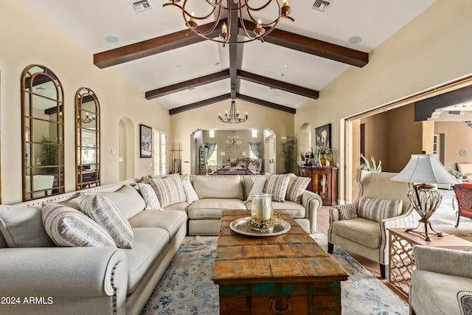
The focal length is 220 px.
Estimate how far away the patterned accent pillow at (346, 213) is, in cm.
277.0
